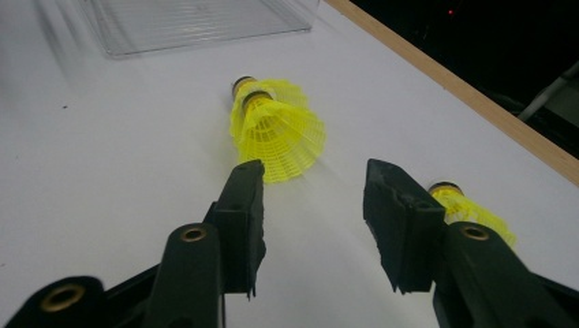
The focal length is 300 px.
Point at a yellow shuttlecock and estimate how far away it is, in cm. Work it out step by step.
Location: (277, 133)
Opposite edges: (273, 181), (281, 79)
Apparent size = sqrt((281 - 273)^2 + (181 - 79)^2) = 102 px
Actual size ≈ 7.6 cm
Distance from the camera = focal length * actual size / apparent size = 300 * 7.6 / 102 = 22.4 cm
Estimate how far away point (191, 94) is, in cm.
27.1
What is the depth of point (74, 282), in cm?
5.4
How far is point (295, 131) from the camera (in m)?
0.237
